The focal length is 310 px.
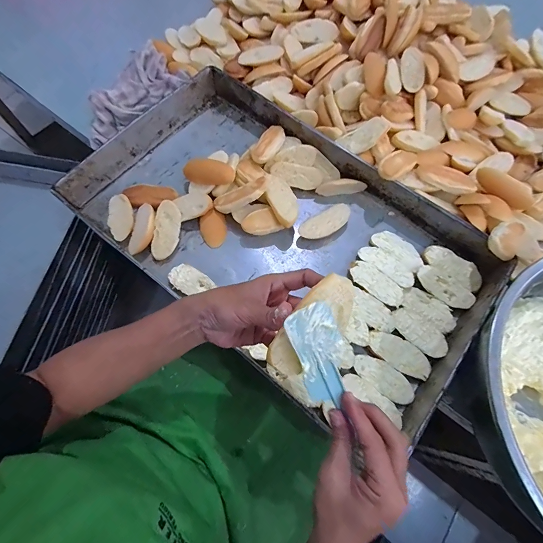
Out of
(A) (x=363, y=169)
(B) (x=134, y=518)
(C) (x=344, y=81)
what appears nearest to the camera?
(B) (x=134, y=518)

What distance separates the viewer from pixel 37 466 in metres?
0.23

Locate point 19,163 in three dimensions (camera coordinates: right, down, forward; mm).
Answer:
(-668, -286, 817)

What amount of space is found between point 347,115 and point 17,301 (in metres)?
0.96

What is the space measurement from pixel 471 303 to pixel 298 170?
1.118 ft

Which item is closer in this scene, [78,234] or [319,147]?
[319,147]

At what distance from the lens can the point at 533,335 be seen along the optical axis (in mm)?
401

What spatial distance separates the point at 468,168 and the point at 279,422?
0.52 metres

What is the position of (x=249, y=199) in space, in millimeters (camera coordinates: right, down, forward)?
(-34, -113, 483)

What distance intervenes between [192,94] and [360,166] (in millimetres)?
340

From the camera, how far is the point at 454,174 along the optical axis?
50.8cm

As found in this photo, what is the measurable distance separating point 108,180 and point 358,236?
44.7cm

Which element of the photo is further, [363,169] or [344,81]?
[344,81]

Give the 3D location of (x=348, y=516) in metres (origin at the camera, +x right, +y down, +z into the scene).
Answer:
(0.058, 0.186, 0.234)

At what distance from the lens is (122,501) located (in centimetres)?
23.8

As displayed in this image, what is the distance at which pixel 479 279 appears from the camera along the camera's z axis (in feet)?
1.56

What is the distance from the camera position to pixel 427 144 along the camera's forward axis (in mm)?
555

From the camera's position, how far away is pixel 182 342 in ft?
1.03

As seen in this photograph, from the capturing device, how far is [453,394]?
0.43 m

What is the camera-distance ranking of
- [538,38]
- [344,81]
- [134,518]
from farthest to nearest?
1. [538,38]
2. [344,81]
3. [134,518]

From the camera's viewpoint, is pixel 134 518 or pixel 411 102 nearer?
pixel 134 518

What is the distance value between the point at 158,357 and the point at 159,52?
608 mm

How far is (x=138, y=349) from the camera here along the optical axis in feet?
1.04
